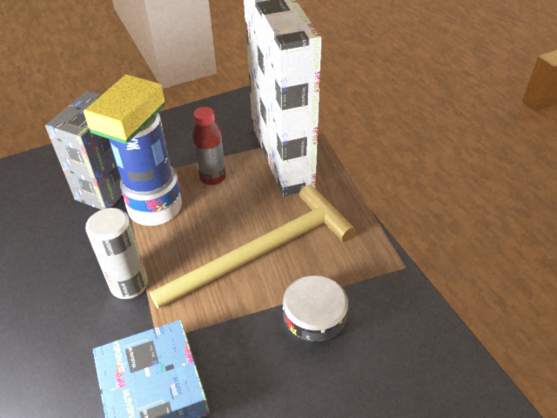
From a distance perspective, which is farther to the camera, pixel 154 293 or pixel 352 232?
pixel 352 232

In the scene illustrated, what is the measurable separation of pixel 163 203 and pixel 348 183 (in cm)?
30.3

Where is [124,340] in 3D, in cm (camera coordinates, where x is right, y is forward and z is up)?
(-18.8, 69.2, -16.0)

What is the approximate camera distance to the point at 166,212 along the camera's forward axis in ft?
2.824

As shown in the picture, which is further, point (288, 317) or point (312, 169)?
point (312, 169)

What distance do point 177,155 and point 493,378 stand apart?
0.609 metres

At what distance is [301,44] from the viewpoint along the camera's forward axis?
0.722 metres

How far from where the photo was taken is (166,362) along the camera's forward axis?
67.0 centimetres

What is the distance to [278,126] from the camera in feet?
2.723

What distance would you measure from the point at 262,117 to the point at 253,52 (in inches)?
4.13

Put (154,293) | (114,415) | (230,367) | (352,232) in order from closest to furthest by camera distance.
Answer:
(114,415), (230,367), (154,293), (352,232)

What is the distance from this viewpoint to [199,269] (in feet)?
2.571

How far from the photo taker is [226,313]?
764 millimetres

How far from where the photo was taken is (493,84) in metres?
2.342

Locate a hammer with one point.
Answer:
(259, 246)

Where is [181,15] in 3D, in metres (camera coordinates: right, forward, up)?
(-0.374, 2.176, 0.746)

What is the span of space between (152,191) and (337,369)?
1.192 feet

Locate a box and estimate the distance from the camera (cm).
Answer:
(85, 156), 81.4 cm

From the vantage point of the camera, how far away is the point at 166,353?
0.678 meters
